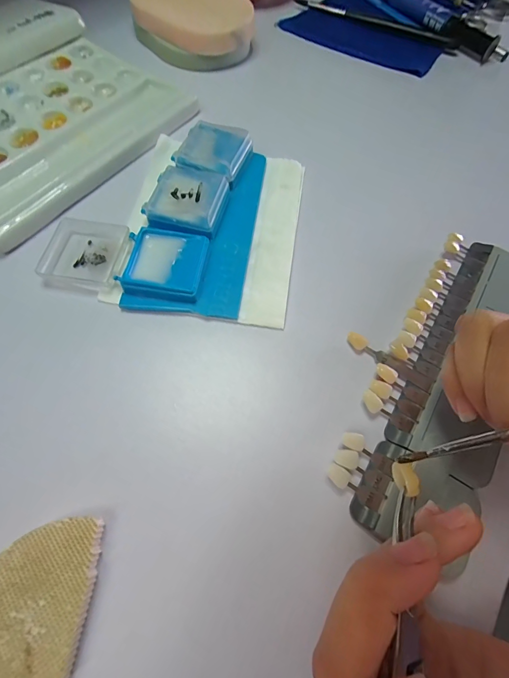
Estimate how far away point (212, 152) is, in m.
0.22
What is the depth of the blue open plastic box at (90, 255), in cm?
19.5
